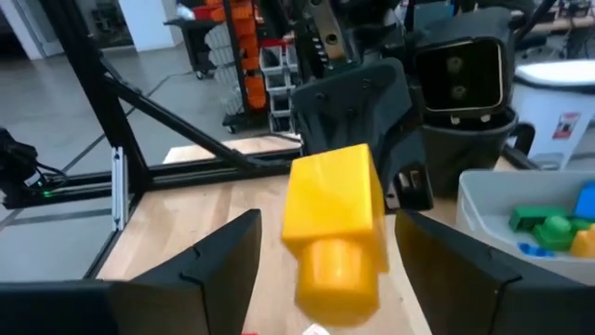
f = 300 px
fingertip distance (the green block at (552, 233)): 425 millimetres.
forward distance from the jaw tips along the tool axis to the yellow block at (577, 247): 217 millimetres.
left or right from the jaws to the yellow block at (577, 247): Right.
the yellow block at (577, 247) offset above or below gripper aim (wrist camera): 166 millimetres down.
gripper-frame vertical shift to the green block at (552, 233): 156 millimetres down.
